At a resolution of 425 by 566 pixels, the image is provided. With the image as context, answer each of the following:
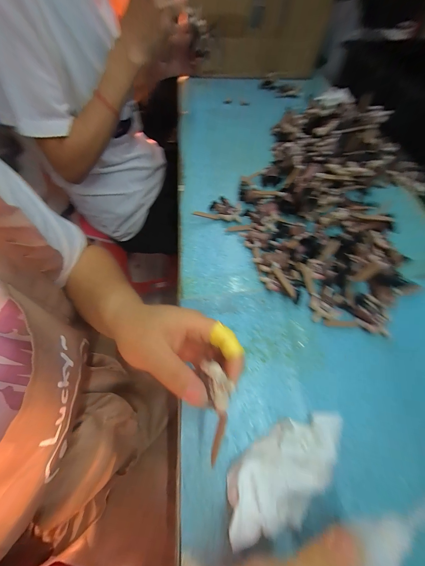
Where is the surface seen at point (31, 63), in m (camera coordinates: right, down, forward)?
(-0.252, -0.305, 0.307)

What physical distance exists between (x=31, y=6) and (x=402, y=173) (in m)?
0.624

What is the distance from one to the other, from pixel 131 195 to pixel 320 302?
19.18 inches

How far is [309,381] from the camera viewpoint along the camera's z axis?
0.249m

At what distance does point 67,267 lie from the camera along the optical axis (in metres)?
0.275

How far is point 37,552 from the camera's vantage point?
0.863 ft

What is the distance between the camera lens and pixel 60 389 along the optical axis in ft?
0.601

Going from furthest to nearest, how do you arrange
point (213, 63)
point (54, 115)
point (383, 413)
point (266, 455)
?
point (213, 63), point (54, 115), point (383, 413), point (266, 455)

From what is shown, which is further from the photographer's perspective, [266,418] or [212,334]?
[266,418]

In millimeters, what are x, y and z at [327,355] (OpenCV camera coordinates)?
(140, 88, 264)

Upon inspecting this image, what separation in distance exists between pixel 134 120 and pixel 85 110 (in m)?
0.167

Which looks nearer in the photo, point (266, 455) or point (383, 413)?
point (266, 455)

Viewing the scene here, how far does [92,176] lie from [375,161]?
550mm

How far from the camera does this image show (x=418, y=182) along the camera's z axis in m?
0.404

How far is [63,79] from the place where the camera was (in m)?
0.343

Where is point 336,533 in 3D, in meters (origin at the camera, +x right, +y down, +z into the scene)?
(0.086, 0.174, 0.149)

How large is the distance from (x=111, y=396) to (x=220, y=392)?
0.233 m

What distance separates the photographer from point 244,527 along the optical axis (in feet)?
0.555

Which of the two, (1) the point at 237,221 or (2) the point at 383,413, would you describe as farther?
(1) the point at 237,221

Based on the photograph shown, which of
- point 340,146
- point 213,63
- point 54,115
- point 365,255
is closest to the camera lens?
point 365,255

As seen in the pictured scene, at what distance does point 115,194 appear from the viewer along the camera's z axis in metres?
0.519

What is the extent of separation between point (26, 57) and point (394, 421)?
67.5 centimetres

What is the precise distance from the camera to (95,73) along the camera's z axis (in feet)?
1.269
